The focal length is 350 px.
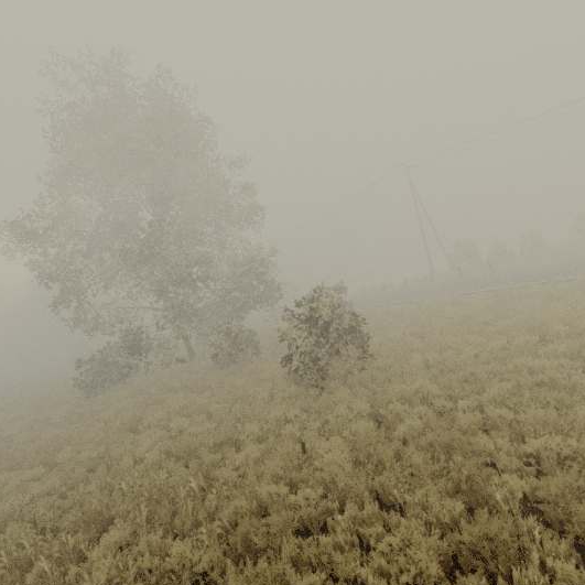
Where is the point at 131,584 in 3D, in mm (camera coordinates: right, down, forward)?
(-2307, 4148, 5175)

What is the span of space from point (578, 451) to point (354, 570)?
12.0ft

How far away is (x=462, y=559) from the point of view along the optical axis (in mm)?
4575

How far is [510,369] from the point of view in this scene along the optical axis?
9045 millimetres

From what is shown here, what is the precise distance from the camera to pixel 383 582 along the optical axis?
13.9ft

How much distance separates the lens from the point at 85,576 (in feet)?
17.3

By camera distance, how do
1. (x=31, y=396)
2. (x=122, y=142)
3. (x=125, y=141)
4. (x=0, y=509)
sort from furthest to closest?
(x=31, y=396), (x=125, y=141), (x=122, y=142), (x=0, y=509)

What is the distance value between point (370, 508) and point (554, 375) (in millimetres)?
5308

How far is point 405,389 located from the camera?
9.02 meters

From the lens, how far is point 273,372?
1502 centimetres

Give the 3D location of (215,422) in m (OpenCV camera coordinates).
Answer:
(-2.32, 3.85, 10.65)

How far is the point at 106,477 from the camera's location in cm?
908

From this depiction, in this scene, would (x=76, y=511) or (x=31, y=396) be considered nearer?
(x=76, y=511)

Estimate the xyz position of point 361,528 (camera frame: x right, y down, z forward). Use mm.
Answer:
(1025, 3518, 5549)

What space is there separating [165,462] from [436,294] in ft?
65.9

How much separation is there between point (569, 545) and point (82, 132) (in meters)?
26.2

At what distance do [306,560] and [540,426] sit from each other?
4490 mm

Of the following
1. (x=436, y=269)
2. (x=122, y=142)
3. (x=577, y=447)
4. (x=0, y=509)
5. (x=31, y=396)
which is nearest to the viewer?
(x=577, y=447)

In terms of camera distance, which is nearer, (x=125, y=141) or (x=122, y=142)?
(x=122, y=142)

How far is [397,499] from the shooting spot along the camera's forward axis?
6010mm

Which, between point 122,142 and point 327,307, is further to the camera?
point 122,142

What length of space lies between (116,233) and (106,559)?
1777 cm

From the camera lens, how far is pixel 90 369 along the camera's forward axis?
2084 centimetres
